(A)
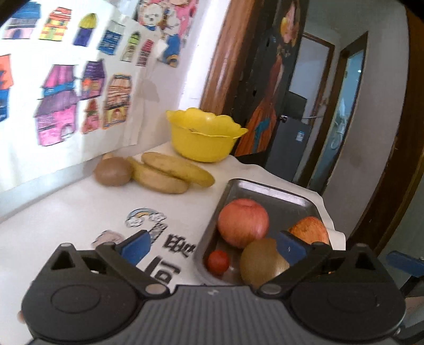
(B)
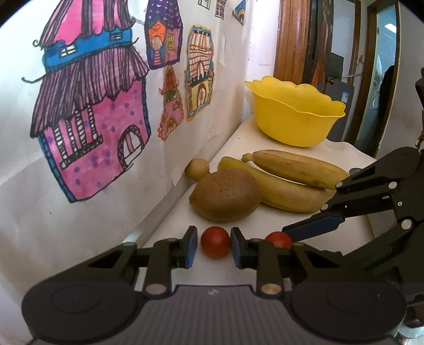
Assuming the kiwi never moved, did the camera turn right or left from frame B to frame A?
right
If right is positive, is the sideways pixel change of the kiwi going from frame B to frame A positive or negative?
negative
